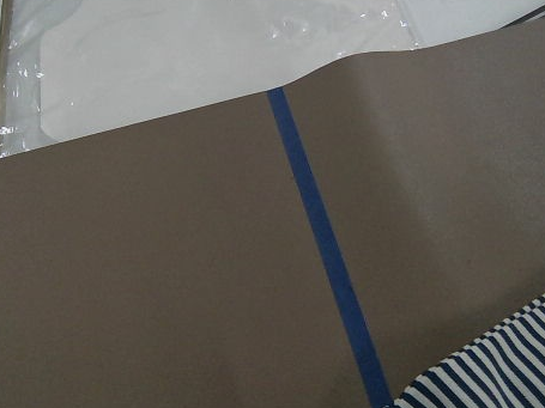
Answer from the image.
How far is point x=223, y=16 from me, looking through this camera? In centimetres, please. 50.3
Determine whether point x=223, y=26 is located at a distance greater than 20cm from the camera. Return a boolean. True
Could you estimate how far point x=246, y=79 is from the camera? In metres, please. 0.467
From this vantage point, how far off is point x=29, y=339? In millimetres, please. 277
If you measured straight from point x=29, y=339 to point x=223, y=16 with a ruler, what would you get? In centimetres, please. 33.8
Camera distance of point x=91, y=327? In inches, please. 10.9
